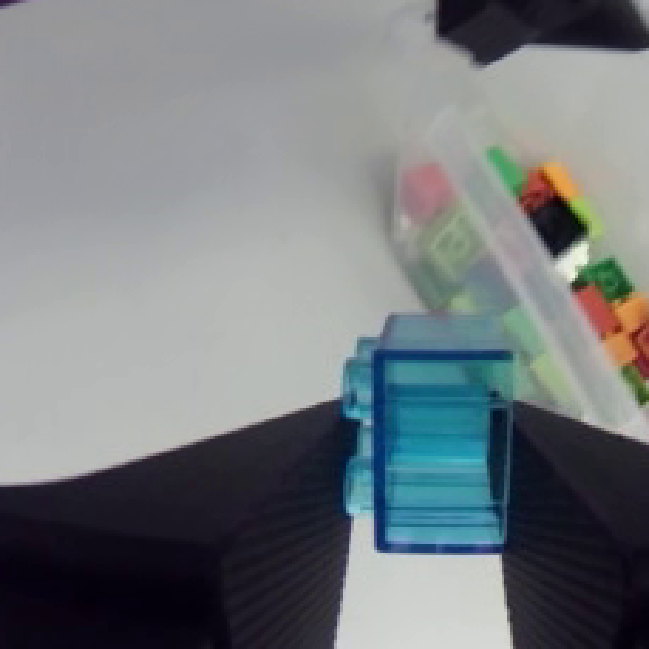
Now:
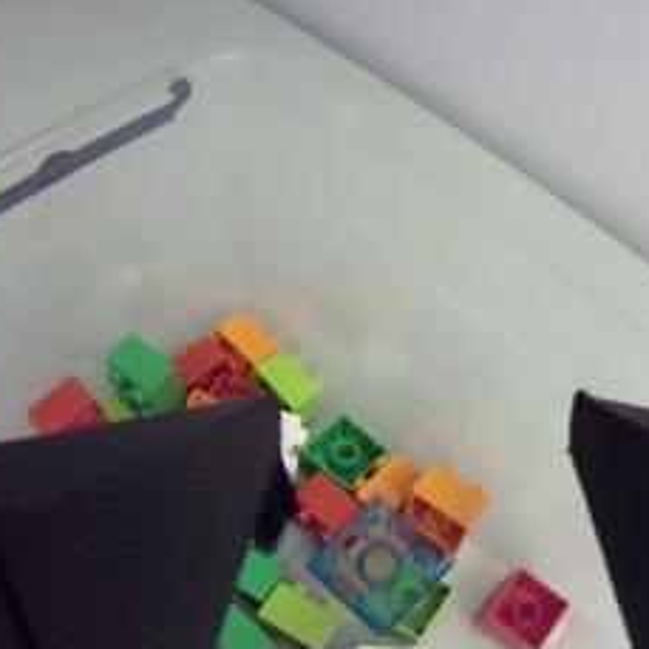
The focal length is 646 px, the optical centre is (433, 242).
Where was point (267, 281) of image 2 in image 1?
[598, 146]
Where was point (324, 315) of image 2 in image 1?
[635, 181]
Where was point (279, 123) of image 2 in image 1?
out of view
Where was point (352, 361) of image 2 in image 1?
[643, 219]
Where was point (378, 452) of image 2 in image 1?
[628, 291]
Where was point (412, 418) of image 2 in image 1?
out of view
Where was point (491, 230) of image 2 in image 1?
out of view
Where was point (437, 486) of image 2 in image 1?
out of view
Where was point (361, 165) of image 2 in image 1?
out of view
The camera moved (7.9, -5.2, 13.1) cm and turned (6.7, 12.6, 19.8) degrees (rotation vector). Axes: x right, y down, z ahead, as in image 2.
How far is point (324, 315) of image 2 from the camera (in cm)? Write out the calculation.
In image 1: (635, 181)
Lens distortion: too large to triangulate
Depth ≈ 29.4 cm
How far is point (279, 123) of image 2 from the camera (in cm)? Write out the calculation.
In image 1: out of view, so can't triangulate
Depth ≈ 25.8 cm
